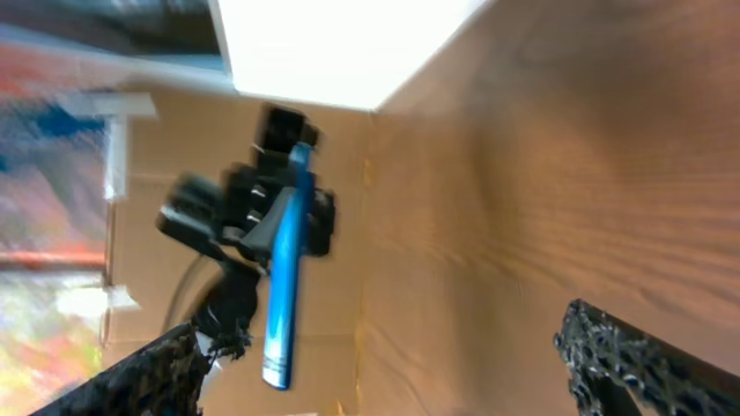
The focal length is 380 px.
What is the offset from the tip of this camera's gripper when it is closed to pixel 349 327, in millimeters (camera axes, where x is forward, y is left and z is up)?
(886, 43, -283)

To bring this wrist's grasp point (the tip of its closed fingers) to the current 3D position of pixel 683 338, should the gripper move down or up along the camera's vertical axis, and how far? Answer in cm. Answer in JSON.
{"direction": "down", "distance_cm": 5.2}

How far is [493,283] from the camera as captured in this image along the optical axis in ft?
1.466

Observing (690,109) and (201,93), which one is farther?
(201,93)

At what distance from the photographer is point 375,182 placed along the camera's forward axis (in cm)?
93.8

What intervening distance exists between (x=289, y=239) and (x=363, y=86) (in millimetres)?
660

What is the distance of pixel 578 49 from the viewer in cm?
34.5

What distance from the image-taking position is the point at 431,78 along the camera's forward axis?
65.8 cm

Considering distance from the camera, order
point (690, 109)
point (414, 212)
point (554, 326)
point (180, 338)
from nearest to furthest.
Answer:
point (180, 338), point (690, 109), point (554, 326), point (414, 212)

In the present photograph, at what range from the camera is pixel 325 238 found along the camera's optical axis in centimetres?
33.0

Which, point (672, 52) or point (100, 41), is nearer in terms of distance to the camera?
point (672, 52)

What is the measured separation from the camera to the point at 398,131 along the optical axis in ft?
2.635

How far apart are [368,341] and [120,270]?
0.582m

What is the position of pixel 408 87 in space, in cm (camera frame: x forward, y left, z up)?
(76.1, -8.6, 24.2)

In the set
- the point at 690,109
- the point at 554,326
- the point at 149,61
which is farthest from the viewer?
the point at 149,61

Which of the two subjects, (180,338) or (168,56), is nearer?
(180,338)

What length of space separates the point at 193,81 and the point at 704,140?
90.8cm

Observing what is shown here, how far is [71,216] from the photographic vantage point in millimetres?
786

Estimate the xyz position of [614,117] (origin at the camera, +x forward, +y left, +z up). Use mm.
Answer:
(304, -203, 73)

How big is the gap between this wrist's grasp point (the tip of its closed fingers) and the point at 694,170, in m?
0.270

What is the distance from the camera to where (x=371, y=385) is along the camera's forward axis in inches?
33.83

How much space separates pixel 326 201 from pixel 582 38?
0.278 metres

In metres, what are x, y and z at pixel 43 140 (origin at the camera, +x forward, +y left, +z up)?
(0.761, 0.662, 0.135)

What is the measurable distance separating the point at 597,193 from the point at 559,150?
0.063m

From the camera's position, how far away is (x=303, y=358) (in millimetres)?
955

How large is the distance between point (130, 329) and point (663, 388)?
993 millimetres

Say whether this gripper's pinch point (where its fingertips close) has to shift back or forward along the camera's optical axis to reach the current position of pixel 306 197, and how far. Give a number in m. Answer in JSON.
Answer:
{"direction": "forward", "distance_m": 0.167}
